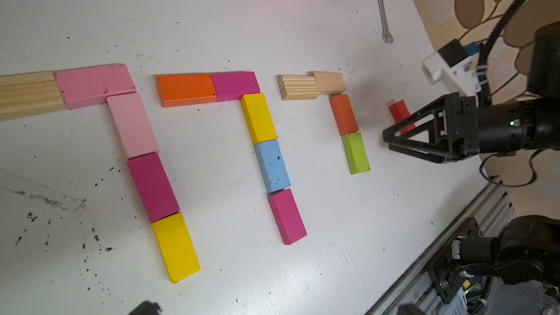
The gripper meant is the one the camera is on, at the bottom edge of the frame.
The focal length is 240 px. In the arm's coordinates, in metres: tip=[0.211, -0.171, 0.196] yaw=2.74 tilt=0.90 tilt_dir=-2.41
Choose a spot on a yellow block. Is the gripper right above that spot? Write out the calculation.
Yellow block: at (169, 228)
Spot straight below the gripper: (193, 282)
Error right in the image ≈ -0.030 m
Error up in the image ≈ 0.048 m
Image right, in the arm's axes = (cos(yaw), sin(yaw)) = (cos(2.74), sin(2.74)) = (-0.920, 0.391)
Image up, in the arm's axes = (-sin(yaw), cos(yaw)) = (-0.391, -0.920)
Move = error right × image right + error up × image up = -0.030 × (-0.920, 0.391) + 0.048 × (-0.391, -0.920) = (0.009, -0.056) m
Goal = tip + move = (0.211, -0.171) + (0.009, -0.056) = (0.220, -0.227) m
Length of the move = √(0.009² + (-0.056)²) = 0.057 m
Lined up (within 0.02 m)? 0.057 ≥ 0.02, so no
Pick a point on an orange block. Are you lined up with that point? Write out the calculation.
Orange block: at (182, 89)
Spot straight below the gripper: (193, 282)
Error right in the image ≈ -0.037 m
Error up in the image ≈ 0.191 m
Image right, in the arm's axes = (cos(yaw), sin(yaw)) = (cos(2.74), sin(2.74)) = (-0.920, 0.391)
Image up, in the arm's axes = (-sin(yaw), cos(yaw)) = (-0.391, -0.920)
Move = error right × image right + error up × image up = -0.037 × (-0.920, 0.391) + 0.191 × (-0.391, -0.920) = (-0.041, -0.190) m
Goal = tip + move = (0.211, -0.171) + (-0.041, -0.190) = (0.170, -0.361) m
Length of the move = √((-0.041)² + (-0.190)²) = 0.194 m
Lined up (within 0.02 m)? 0.194 ≥ 0.02, so no
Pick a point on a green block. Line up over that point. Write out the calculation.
Green block: at (357, 157)
Spot straight below the gripper: (193, 282)
Error right in the image ≈ 0.223 m
Error up in the image ≈ 0.164 m
Image right, in the arm's axes = (cos(yaw), sin(yaw)) = (cos(2.74), sin(2.74)) = (-0.920, 0.391)
Image up, in the arm's axes = (-sin(yaw), cos(yaw)) = (-0.391, -0.920)
Move = error right × image right + error up × image up = 0.223 × (-0.920, 0.391) + 0.164 × (-0.391, -0.920) = (-0.269, -0.064) m
Goal = tip + move = (0.211, -0.171) + (-0.269, -0.064) = (-0.058, -0.235) m
Length of the move = √((-0.269)² + (-0.064)²) = 0.277 m
Lined up to begin with (within 0.02 m)? 0.277 ≥ 0.02, so no
